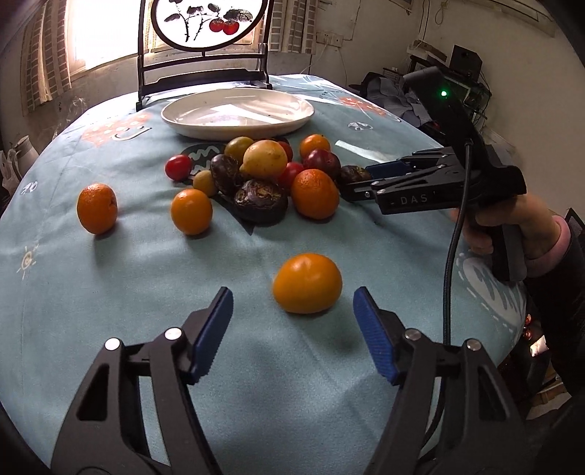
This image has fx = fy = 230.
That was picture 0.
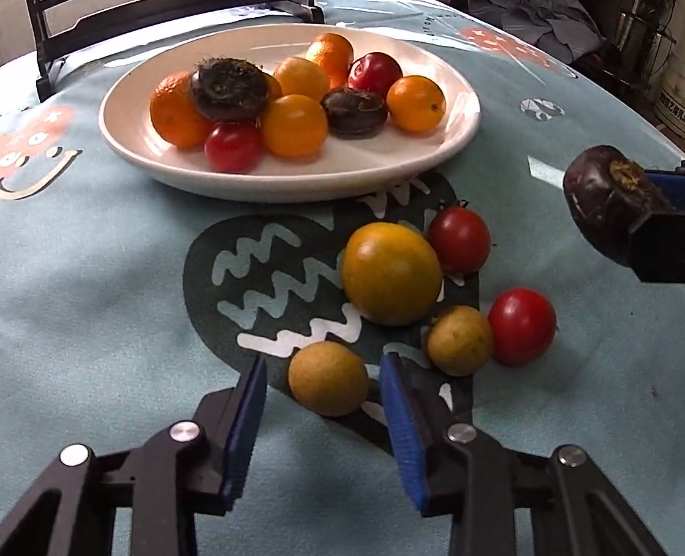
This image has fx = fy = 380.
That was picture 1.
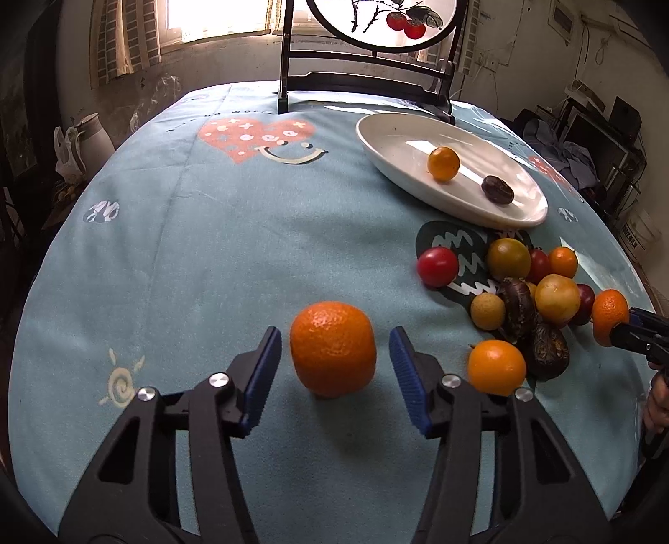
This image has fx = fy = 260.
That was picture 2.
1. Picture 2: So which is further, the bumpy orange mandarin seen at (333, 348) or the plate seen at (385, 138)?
Looks like the plate.
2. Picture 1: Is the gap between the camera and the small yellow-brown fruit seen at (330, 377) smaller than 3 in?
No
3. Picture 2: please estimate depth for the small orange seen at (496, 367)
Approximately 4.3 in.
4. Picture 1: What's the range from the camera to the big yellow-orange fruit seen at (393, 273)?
It's 5.3 in away.
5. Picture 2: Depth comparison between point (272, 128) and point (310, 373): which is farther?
Point (272, 128), by depth.
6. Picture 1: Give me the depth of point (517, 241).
7.5 in.
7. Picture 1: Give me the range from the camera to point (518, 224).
Roughly 7.7 in from the viewpoint.
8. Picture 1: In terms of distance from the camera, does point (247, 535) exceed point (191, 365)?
No
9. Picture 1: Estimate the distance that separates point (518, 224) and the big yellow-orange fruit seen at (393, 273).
Around 4.2 in.
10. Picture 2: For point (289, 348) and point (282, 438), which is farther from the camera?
Point (289, 348).
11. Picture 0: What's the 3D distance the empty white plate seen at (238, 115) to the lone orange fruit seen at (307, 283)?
Around 13.2 in, point to point.
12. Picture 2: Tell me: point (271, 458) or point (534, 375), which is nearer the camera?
Point (271, 458), by the look of it.
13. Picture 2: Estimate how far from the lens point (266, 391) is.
3.5 in, roughly.
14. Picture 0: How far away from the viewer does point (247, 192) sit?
Somewhere near 7.0 in.
